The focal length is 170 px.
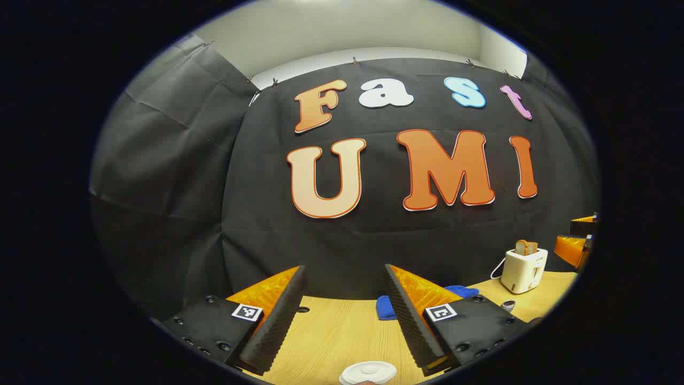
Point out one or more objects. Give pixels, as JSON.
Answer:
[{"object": "white toaster", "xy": [524, 270]}, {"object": "wooden table", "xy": [331, 337]}]

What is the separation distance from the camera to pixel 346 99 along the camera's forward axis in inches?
26.42

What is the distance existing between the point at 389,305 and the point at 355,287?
0.165m

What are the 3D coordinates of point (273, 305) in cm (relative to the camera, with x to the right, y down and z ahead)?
(-4.1, 7.3, 7.5)

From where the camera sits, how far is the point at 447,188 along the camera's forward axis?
18.95 inches

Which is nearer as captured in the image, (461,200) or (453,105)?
(461,200)

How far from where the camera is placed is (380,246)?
1.825ft

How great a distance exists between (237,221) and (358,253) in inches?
20.59

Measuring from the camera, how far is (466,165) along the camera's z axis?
1.518ft

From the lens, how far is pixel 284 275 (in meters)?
0.120

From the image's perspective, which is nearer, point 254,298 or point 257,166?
point 254,298

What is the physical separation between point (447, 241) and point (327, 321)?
486 millimetres

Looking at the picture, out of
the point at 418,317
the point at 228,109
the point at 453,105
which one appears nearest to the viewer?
the point at 418,317

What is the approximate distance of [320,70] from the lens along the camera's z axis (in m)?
0.736

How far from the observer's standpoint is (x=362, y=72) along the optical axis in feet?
2.253

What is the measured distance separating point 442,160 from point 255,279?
3.049ft

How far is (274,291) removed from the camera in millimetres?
92

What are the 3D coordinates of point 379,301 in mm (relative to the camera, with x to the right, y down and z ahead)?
(133, 434, 499)
